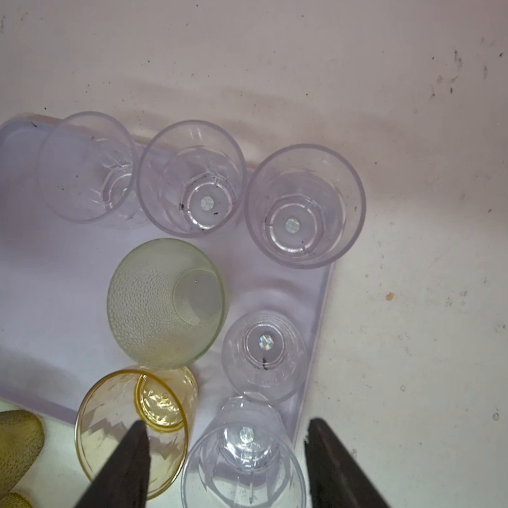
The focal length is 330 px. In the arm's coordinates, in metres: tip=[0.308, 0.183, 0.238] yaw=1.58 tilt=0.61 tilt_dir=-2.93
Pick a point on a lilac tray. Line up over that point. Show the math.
Lilac tray: pixel (25, 342)
Going straight down, the gripper lands at: (251, 339)
Gap right in the image ≈ -0.235 m
Gap up in the image ≈ -0.005 m
Image right, in the arm's axes = (cos(yaw), sin(yaw)) = (cos(1.58), sin(1.58)) = (-0.009, 1.000)
Image up, in the arm's axes = (-sin(yaw), cos(yaw)) = (-1.000, -0.009)
Move = gap right × image right + gap up × image up = -0.235 × (-0.009, 1.000) + (-0.005) × (-1.000, -0.009) = (0.007, -0.235) m
Target = tip + move = (0.308, 0.183) + (0.007, -0.235) = (0.315, -0.052) m
Distance to move = √(0.007² + (-0.235)²) = 0.235 m
Already lined up (within 0.02 m)? 0.235 ≥ 0.02, so no
